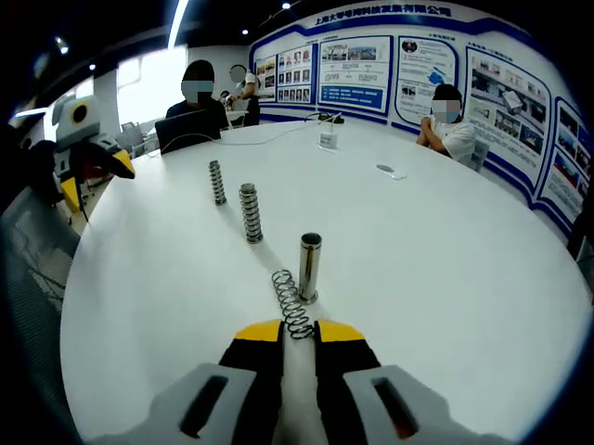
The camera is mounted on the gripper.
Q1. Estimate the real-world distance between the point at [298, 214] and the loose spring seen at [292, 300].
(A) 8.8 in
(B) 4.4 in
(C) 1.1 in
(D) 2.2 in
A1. (B)

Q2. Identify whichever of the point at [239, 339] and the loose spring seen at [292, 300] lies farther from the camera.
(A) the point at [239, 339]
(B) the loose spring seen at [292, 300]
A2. (B)

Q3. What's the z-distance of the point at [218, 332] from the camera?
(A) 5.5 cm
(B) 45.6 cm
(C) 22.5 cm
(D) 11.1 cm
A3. (D)

